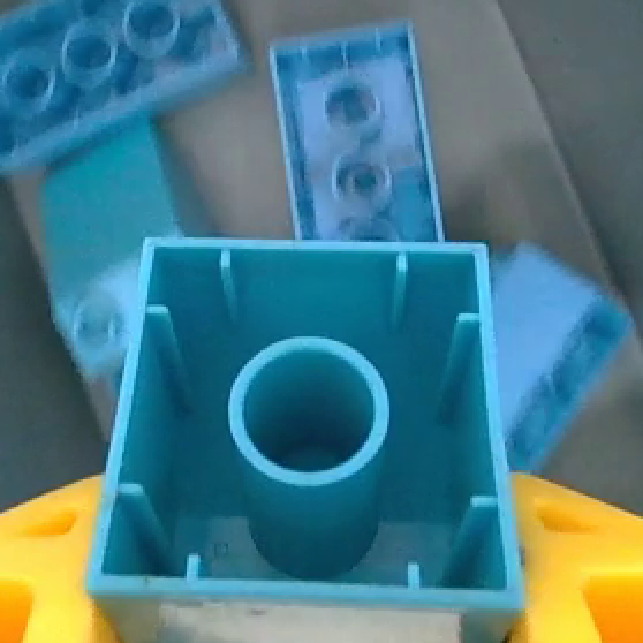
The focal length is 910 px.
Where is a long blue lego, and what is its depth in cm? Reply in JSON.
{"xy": [123, 44], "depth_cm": 20.5}
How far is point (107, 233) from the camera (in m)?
0.197
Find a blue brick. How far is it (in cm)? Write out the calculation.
Position in the image: (307, 517)
Opposite edges: (109, 456), (506, 465)
Size in the image = sqrt((506 - 109)^2 + (465 - 456)^2) = 397 px
Actual size: about 3.2 cm
Distance from the camera = focal length * actual size / size in the image = 910 * 3.2 / 397 = 7.3 cm
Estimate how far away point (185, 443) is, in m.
0.092
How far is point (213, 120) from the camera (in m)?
0.223
